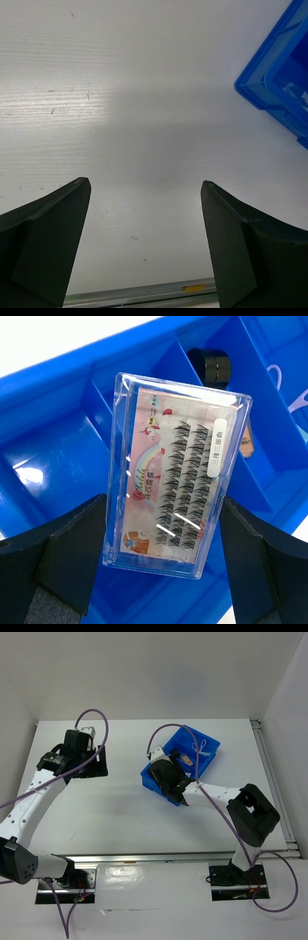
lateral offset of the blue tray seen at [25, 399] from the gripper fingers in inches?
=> 3.2 to the left
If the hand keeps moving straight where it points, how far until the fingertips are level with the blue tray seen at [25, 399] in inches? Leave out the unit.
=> 1.7
